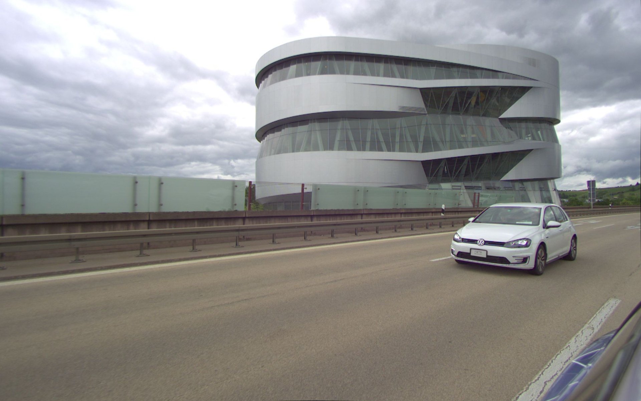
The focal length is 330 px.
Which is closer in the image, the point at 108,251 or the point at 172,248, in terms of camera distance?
the point at 108,251

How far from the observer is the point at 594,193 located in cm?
4045

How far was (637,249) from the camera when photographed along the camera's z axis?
10.1 metres

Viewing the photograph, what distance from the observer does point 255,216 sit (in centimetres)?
1162

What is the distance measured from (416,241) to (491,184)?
71870 millimetres

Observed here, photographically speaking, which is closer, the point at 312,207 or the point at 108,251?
the point at 108,251

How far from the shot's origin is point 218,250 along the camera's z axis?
9.03 meters

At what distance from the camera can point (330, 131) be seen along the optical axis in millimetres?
63460

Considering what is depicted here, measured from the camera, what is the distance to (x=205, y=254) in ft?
28.2

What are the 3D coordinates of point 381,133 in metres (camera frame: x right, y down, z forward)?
(12.74, -11.87, 64.74)

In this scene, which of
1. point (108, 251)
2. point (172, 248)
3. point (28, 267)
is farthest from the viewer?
point (172, 248)

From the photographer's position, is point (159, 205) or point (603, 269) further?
point (159, 205)

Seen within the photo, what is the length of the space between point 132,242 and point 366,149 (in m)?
57.9

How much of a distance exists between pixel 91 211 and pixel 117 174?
109 centimetres

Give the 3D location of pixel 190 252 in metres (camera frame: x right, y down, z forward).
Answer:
(-3.35, 1.43, 8.82)

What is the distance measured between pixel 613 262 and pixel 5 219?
46.2 feet

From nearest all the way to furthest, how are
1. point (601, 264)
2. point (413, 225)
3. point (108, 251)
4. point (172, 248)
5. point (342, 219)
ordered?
point (601, 264) → point (108, 251) → point (172, 248) → point (342, 219) → point (413, 225)

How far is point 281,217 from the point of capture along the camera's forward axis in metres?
12.3

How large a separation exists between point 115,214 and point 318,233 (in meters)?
7.22

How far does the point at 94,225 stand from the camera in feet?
28.2

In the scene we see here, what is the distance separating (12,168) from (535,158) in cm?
9111

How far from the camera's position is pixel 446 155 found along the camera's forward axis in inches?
2620

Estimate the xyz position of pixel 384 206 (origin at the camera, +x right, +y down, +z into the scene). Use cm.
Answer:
(336, 44, 1630)
